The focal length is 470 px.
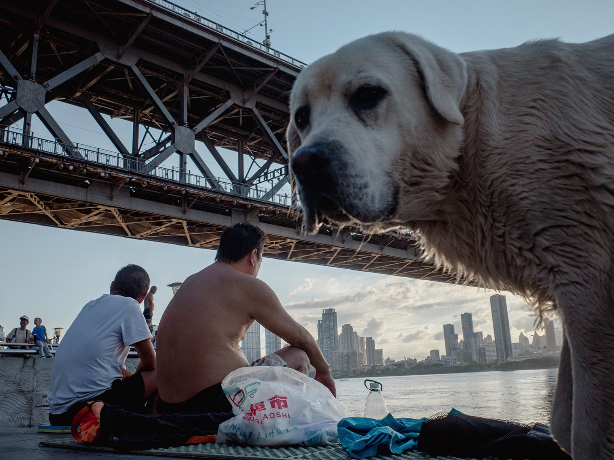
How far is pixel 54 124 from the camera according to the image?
17.3 meters

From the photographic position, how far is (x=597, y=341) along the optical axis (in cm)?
124

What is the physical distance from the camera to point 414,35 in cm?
191

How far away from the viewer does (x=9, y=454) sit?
247cm

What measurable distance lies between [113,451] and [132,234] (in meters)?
20.3

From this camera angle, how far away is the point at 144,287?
418 cm

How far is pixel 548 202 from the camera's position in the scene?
1358 mm

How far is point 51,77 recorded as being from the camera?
24561 mm

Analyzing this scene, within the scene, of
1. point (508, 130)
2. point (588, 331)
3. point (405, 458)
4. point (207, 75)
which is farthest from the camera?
point (207, 75)

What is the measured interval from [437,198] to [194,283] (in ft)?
6.51

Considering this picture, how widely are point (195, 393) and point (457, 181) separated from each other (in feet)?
7.27

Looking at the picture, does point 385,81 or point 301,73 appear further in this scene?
point 301,73

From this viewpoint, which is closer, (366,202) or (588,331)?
(588,331)

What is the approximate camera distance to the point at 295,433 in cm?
252

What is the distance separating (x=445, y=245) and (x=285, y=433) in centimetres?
144

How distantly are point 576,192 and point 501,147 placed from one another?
0.87 ft

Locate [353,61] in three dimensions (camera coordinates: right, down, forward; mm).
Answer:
(174, -635, 1770)

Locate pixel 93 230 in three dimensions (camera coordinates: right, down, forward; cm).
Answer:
(-966, 0, 2129)

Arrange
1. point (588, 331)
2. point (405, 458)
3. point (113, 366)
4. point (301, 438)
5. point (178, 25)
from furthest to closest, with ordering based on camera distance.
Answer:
point (178, 25) → point (113, 366) → point (301, 438) → point (405, 458) → point (588, 331)

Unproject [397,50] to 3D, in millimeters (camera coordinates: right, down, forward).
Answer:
(349, -691, 1807)

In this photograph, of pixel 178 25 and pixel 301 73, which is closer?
pixel 301 73

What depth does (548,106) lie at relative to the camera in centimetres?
149

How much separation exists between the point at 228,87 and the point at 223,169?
13.8 feet
